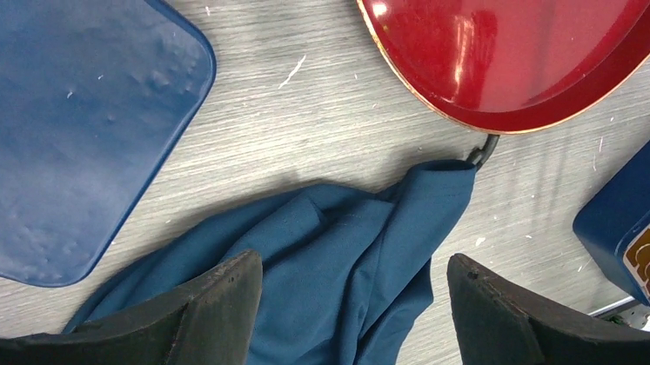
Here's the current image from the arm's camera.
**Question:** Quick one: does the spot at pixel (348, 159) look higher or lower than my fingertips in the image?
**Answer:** The spot at pixel (348, 159) is higher in the image.

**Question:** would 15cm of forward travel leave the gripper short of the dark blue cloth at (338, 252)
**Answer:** No

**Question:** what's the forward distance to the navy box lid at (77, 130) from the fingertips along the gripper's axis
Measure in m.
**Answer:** Approximately 0.078m.

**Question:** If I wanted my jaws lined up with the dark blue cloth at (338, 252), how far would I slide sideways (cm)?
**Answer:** About 1.2cm left.

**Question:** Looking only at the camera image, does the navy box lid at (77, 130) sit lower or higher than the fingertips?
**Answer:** The navy box lid at (77, 130) is higher in the camera image.

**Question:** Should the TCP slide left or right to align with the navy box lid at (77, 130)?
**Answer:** Hmm, left.

